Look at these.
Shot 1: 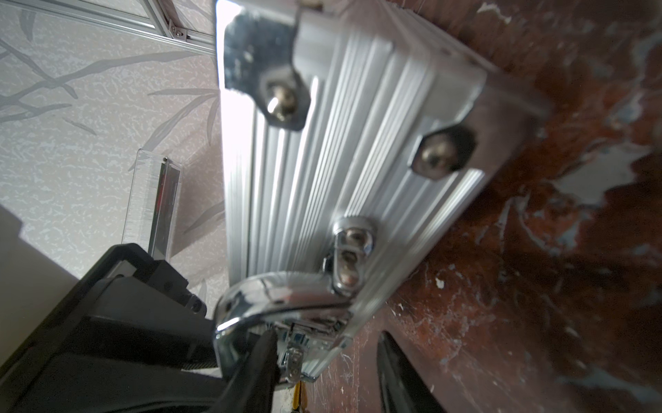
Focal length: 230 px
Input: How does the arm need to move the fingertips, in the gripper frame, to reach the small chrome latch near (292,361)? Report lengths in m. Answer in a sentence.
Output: 0.015 m to the left, 0.022 m down and 0.005 m forward to get there.
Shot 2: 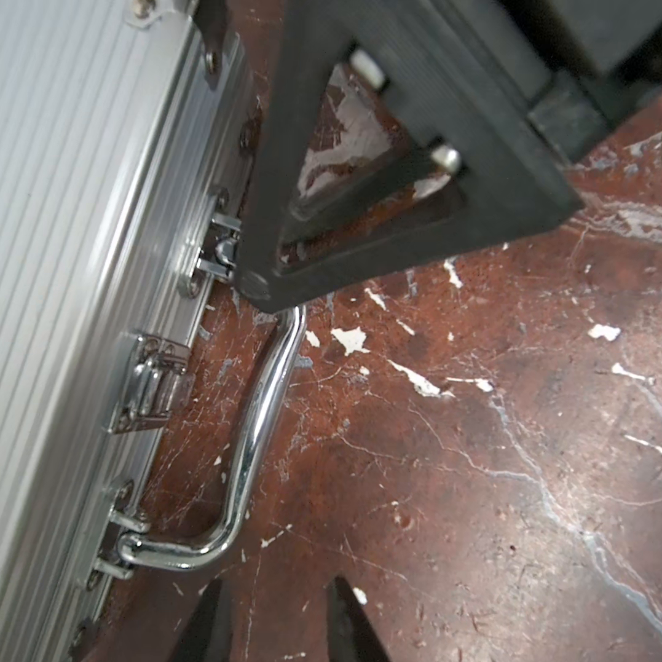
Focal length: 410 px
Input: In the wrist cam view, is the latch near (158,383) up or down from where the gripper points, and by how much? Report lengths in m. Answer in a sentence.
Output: Jog 0.025 m up.
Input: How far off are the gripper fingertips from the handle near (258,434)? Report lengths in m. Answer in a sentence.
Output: It's 0.059 m.
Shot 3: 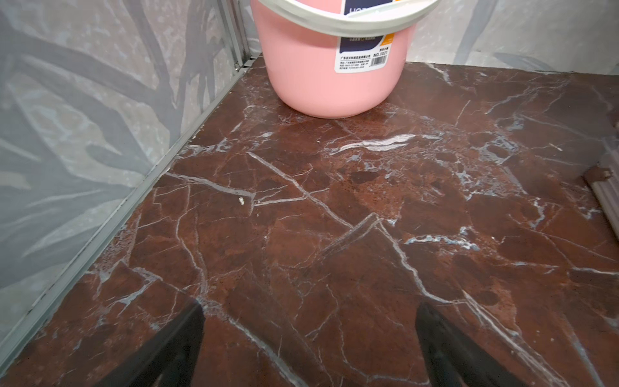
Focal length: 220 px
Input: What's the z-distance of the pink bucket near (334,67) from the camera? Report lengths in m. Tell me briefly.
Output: About 0.202 m from the camera.
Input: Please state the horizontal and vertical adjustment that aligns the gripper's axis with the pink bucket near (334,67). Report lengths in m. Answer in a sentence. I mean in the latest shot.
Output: I'd say 0.025 m to the right and 0.094 m up.
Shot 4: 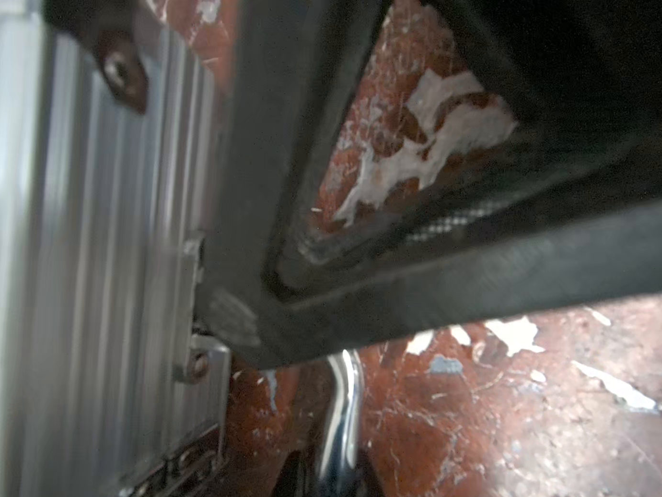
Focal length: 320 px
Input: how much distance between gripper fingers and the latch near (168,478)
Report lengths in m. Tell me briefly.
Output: Roughly 0.043 m.
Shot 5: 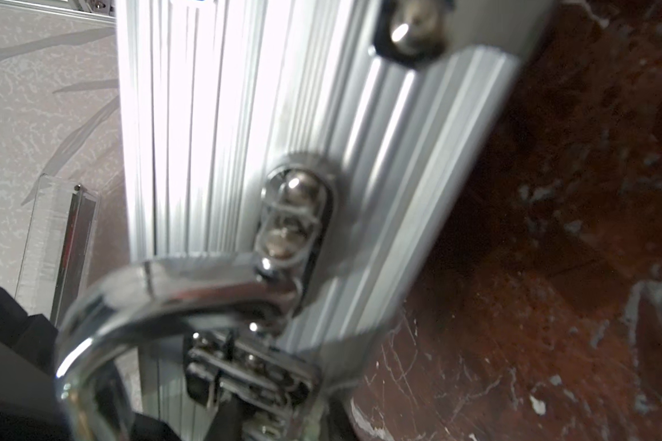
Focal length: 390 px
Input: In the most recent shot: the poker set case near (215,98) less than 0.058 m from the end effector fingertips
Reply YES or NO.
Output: NO.
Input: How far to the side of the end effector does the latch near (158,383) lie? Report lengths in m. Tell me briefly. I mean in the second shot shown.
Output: Maybe 0.037 m to the left.
